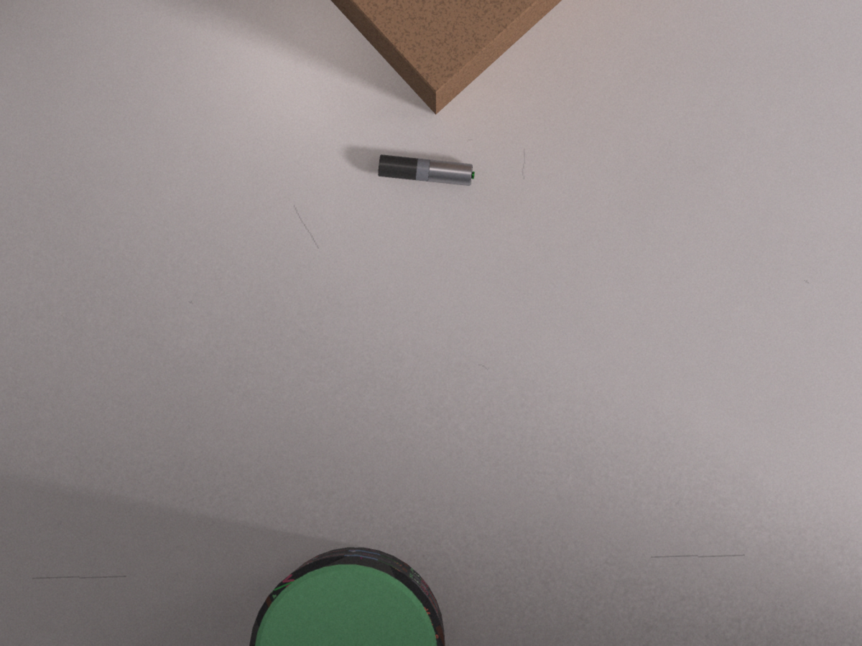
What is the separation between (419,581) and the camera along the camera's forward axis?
1.240 m

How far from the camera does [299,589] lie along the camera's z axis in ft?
3.827

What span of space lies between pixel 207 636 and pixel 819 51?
0.401 meters

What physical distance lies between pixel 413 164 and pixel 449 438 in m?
0.131

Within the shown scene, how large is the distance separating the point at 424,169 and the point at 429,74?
0.075 meters

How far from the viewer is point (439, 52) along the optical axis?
1.245 metres

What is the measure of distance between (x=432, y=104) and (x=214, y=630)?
0.878 ft

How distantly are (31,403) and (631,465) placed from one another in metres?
0.285

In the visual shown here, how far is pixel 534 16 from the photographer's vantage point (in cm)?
128.9

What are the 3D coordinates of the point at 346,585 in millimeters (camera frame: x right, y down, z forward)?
(-35, 110, 1167)

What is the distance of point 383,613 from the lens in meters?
1.166

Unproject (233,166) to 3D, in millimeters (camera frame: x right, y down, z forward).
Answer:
(-94, -74, 1320)

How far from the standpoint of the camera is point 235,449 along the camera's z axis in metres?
1.313

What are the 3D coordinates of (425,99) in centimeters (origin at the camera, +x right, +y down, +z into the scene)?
(-0.3, -10.5, 130.4)

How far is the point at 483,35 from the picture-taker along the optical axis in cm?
124.5

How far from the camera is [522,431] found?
131.3 cm

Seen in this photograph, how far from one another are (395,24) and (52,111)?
183 millimetres

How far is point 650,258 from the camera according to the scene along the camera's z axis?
1.317m
